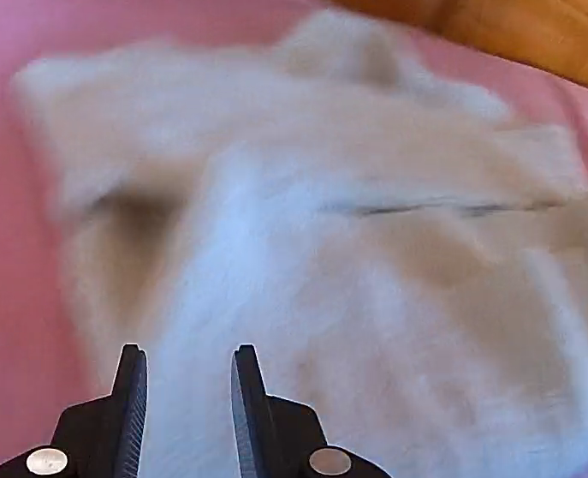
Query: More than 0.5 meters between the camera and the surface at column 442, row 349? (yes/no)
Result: no
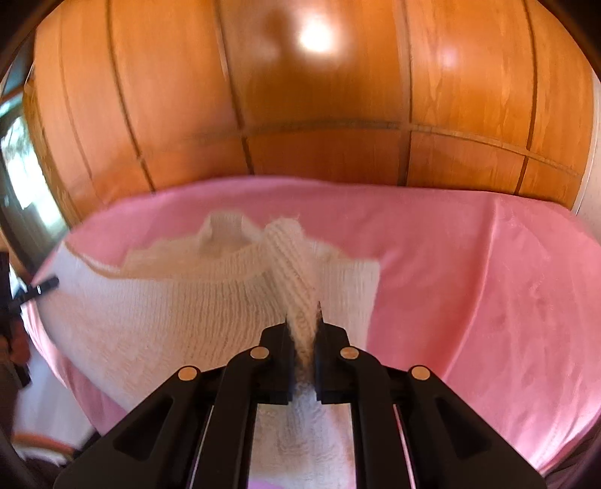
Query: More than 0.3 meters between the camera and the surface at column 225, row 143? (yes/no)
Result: yes
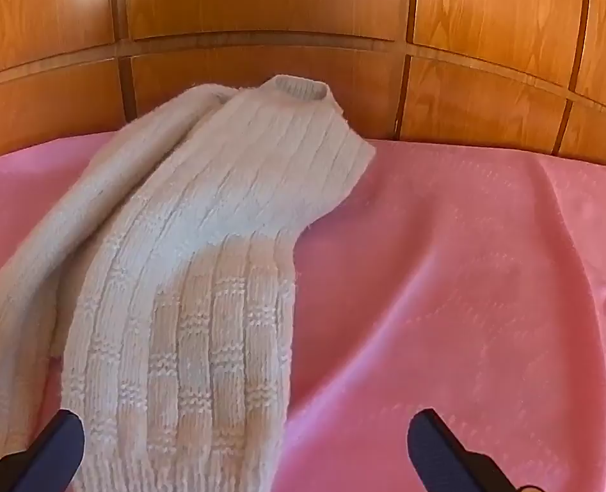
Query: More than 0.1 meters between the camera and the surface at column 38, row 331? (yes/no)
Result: yes
